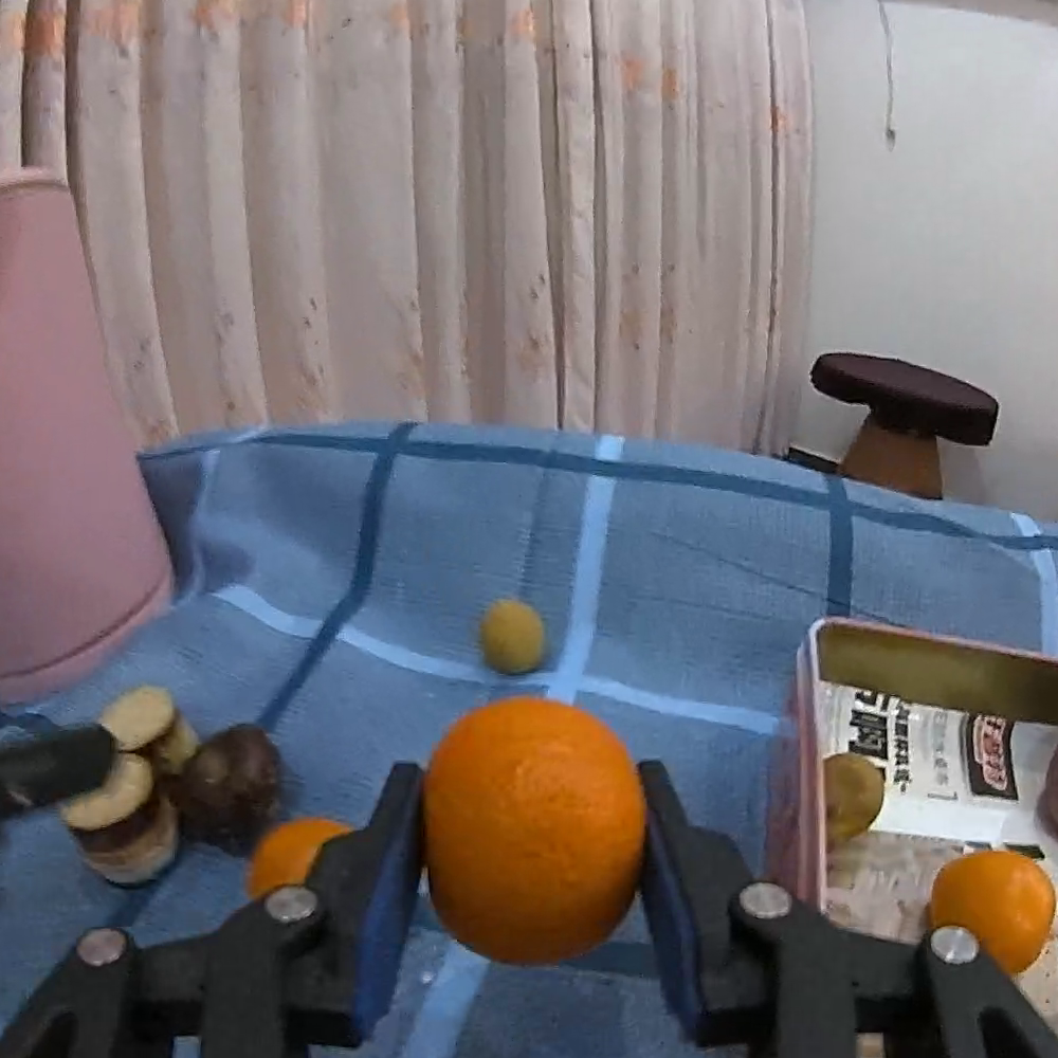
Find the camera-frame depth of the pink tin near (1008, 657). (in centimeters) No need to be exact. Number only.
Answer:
18
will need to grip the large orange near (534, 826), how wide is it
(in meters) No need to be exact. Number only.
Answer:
0.04
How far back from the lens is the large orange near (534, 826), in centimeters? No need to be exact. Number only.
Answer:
9
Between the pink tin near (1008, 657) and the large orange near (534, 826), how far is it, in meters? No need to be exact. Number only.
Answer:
0.20
